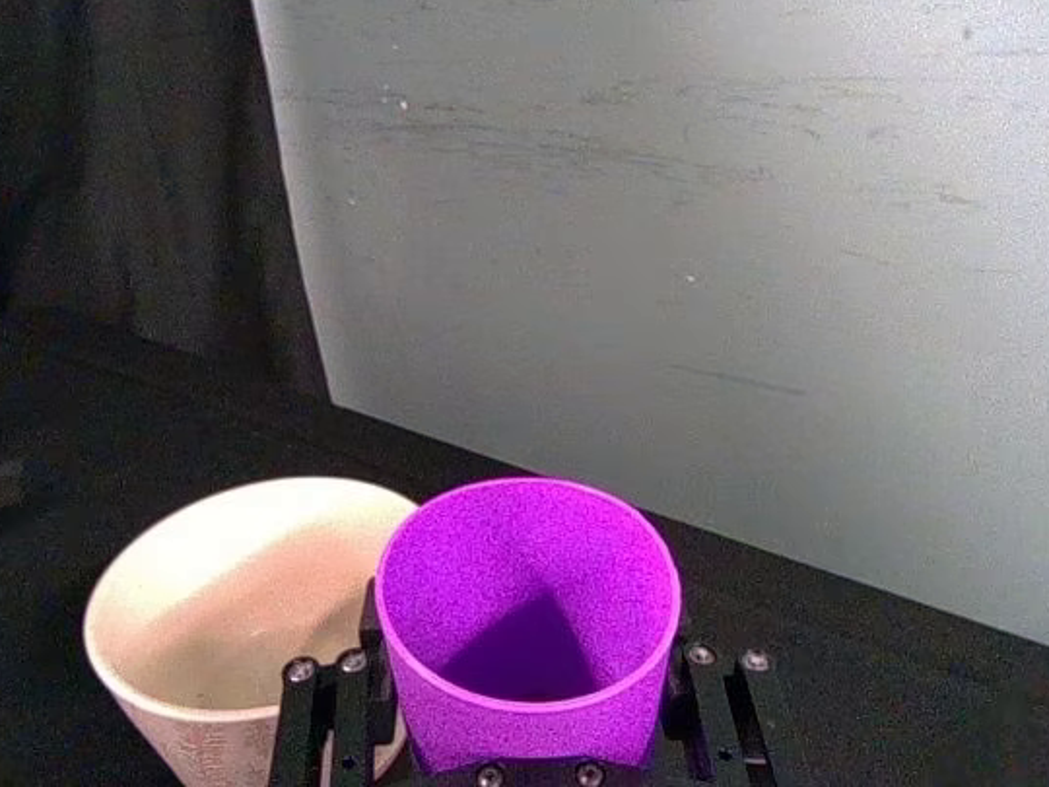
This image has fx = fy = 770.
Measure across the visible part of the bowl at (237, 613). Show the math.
Actual span ≈ 12.3 cm
Edge pixels: (146, 738), (316, 478)
Apparent span = √((316 - 146)² + (738 - 478)²) = 311 px
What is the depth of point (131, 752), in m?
0.311
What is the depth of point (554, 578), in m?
0.157
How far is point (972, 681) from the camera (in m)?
0.325
